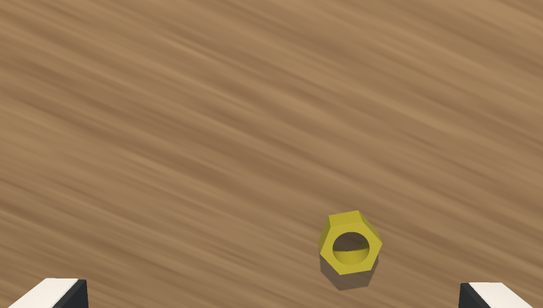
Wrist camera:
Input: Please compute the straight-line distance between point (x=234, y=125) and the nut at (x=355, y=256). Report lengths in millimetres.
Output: About 54 millimetres
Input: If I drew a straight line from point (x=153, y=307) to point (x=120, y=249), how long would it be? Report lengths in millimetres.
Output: About 23 millimetres
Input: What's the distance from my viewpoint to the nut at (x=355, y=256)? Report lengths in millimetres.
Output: About 132 millimetres
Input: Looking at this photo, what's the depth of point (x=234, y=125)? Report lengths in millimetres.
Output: About 127 millimetres
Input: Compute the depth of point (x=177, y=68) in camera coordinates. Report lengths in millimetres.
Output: About 123 millimetres
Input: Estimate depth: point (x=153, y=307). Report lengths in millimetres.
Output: About 145 millimetres
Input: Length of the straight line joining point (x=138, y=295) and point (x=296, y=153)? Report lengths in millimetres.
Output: About 72 millimetres
